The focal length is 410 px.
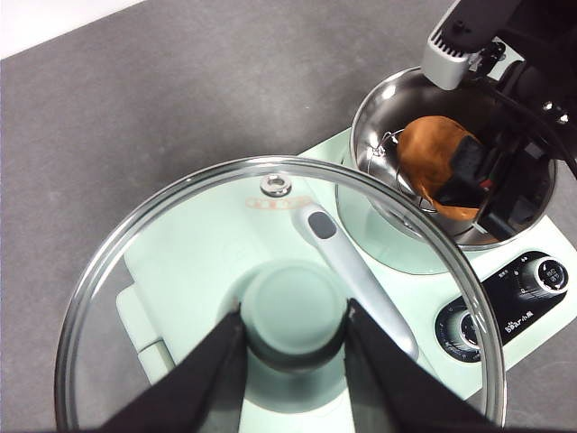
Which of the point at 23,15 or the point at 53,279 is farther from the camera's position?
the point at 23,15

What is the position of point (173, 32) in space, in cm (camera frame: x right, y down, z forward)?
(-15.3, -23.2, 51.7)

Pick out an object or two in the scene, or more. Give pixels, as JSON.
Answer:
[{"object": "glass lid", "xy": [180, 261]}]

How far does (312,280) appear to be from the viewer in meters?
0.11

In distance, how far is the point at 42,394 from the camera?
36.5 centimetres

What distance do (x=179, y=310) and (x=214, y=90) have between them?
0.28 meters

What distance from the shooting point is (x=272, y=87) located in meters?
0.49

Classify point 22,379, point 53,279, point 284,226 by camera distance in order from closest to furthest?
point 284,226, point 22,379, point 53,279

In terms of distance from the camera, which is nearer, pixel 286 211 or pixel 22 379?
pixel 286 211

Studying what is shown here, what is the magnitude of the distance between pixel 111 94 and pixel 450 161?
1.265 feet

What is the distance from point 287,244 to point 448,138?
154 mm

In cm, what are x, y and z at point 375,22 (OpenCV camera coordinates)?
(10.4, -25.4, 53.5)

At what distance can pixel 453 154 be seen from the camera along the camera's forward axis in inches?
12.17

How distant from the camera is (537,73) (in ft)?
0.82

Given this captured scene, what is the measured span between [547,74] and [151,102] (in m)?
0.40

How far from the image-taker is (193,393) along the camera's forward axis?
7.6cm

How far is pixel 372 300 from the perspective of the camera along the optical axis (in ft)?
0.93

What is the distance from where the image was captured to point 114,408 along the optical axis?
0.36 meters
